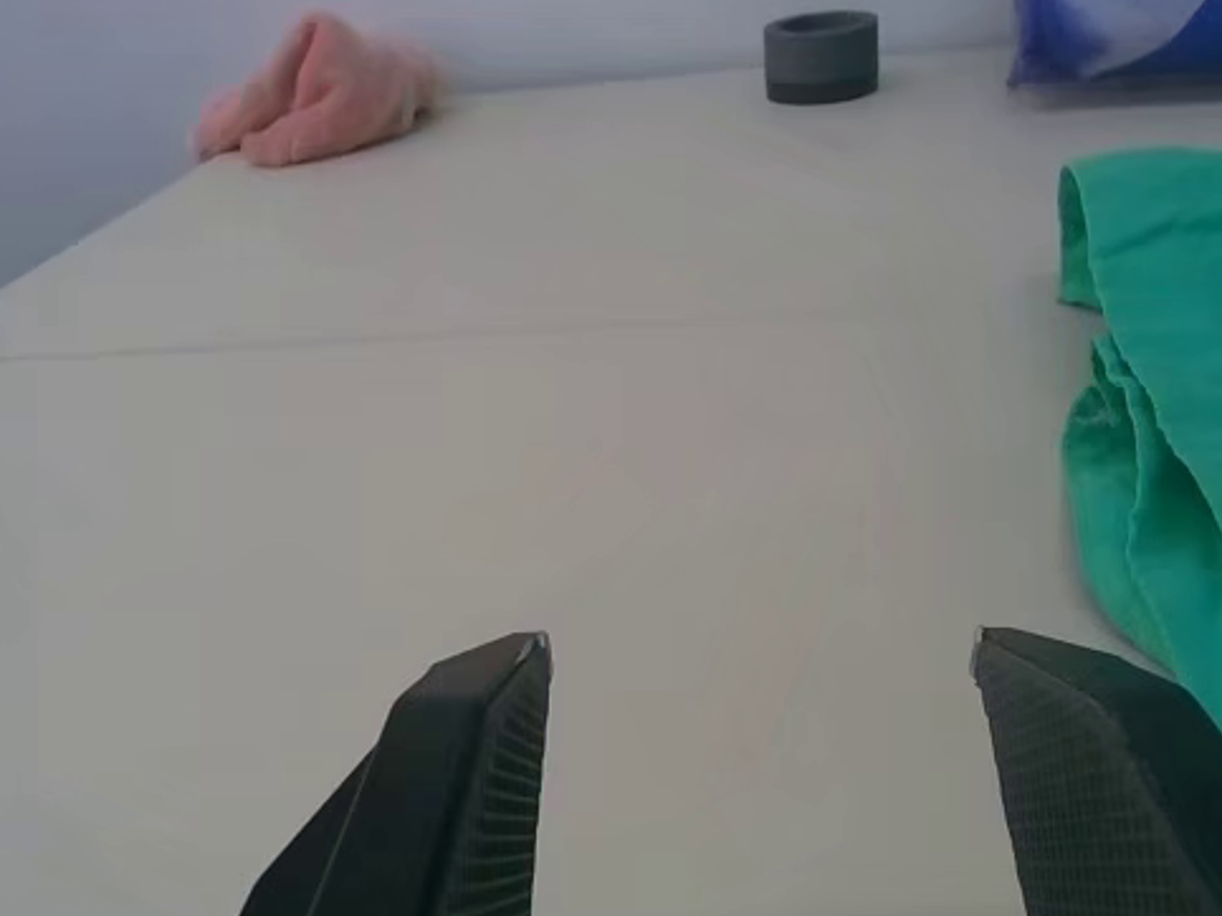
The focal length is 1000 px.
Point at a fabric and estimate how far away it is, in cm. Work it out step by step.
Position in the image: (340, 89)
Edge pixels: (293, 31), (330, 155)
Span in pixels = sqrt((330 - 293)**2 + (155 - 31)**2) = 129 px
Real span ~ 7.1 cm
Depth = focal length * real span / span in pixels = 1000 * 7.1 / 129 = 55.0 cm
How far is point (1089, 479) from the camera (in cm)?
22.1
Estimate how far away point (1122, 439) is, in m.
0.228
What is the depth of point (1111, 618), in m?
0.199
